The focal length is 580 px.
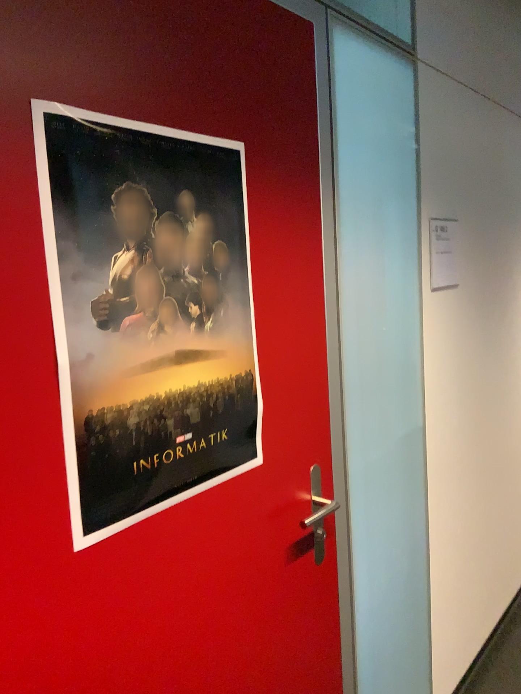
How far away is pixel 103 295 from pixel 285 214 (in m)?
0.50

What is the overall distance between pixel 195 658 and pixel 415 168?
1385 millimetres

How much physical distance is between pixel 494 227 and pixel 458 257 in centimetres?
23

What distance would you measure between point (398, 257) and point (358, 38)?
57 cm

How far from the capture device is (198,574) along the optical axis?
103 cm

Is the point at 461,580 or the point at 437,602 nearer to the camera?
the point at 437,602

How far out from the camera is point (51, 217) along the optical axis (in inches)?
30.7

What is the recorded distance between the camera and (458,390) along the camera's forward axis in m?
2.13

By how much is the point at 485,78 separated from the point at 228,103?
1479mm

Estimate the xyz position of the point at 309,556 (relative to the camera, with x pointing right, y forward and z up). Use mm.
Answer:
(113, 1313, -491)

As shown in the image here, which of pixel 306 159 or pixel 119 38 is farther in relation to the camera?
pixel 306 159

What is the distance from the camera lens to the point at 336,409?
1.39 metres

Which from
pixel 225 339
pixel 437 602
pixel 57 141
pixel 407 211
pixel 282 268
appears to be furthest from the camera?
pixel 437 602

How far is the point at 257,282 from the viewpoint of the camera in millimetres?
1137

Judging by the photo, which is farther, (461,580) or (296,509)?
(461,580)

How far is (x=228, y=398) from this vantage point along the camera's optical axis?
107 cm

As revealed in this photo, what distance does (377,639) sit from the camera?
1.61m

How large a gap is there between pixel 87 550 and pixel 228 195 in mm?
638

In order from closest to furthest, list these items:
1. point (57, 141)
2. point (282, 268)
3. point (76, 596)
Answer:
1. point (57, 141)
2. point (76, 596)
3. point (282, 268)

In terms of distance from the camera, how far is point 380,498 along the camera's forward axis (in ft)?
5.22

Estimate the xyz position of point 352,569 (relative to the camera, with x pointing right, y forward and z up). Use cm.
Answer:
(24, 146, -58)

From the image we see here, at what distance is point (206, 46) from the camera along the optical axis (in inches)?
39.6

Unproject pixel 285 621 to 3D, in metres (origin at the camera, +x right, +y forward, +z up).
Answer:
(0.05, 1.25, -0.61)
